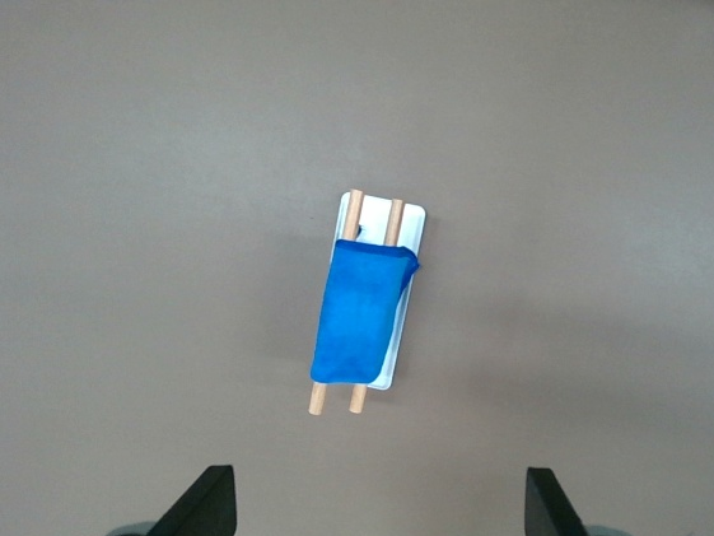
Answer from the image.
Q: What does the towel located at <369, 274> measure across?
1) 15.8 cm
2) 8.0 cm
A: 2
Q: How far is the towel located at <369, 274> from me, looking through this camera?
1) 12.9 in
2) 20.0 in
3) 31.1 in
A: 2
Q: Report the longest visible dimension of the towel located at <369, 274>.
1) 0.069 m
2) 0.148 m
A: 2
